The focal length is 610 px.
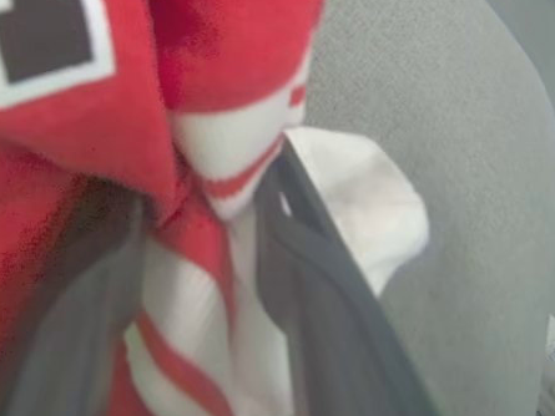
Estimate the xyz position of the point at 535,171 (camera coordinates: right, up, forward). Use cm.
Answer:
(15.4, 2.3, 37.9)

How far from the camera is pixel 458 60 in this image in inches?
14.18

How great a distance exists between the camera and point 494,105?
0.370 metres

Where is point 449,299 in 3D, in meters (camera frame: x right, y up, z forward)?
(0.073, -0.038, 0.277)

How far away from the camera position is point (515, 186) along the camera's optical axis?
35.4 cm

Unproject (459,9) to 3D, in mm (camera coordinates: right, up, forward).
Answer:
(117, 128, 387)

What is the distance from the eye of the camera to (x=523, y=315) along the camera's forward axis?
0.320 metres

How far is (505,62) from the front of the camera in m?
0.403

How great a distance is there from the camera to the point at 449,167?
12.22 inches

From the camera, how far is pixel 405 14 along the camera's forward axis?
0.337 meters

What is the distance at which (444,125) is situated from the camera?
322mm

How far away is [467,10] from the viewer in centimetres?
39.3
